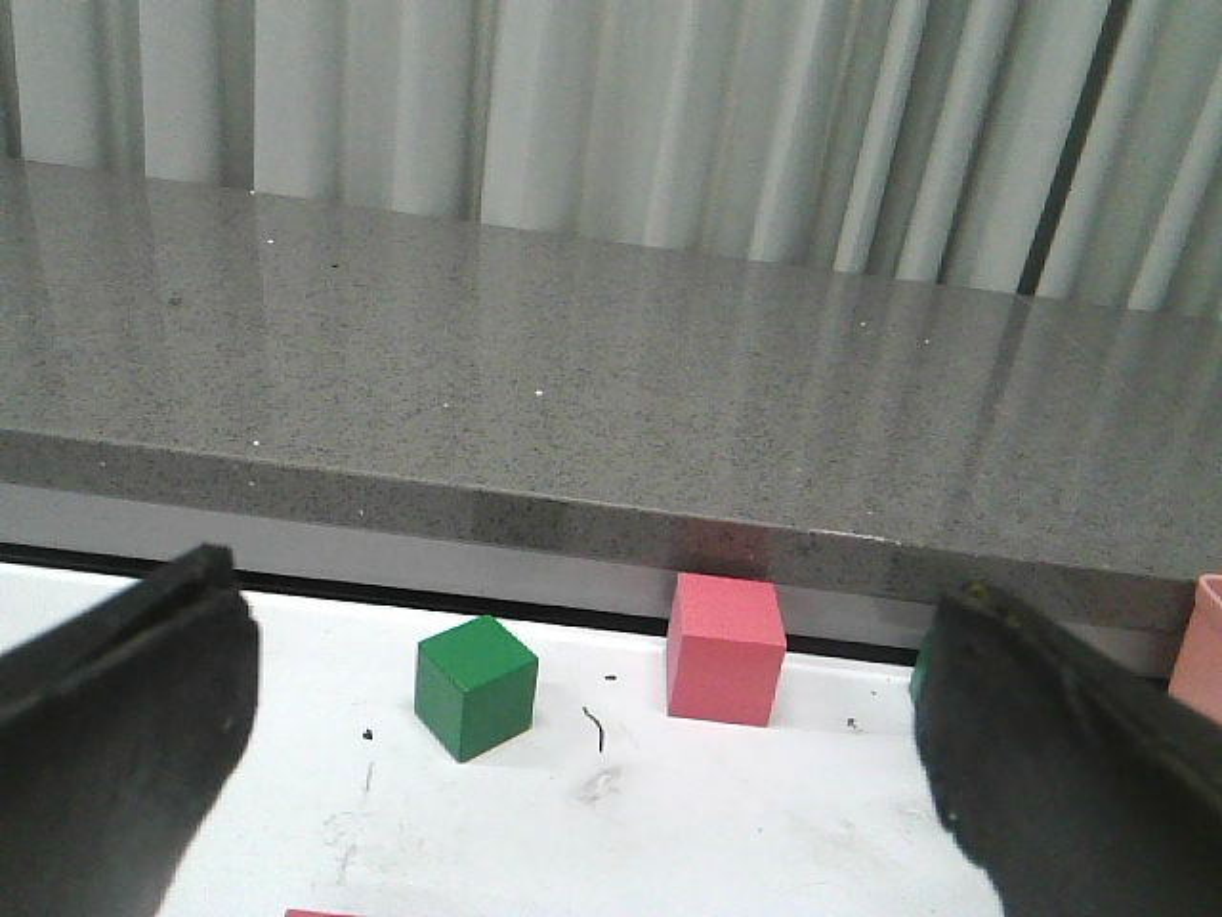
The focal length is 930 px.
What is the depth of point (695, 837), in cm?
47.3
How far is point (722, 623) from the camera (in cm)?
53.4
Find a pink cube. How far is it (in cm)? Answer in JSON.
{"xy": [728, 631], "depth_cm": 52.7}
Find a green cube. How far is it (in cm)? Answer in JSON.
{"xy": [478, 673], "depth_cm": 48.9}
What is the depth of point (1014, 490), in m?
0.66
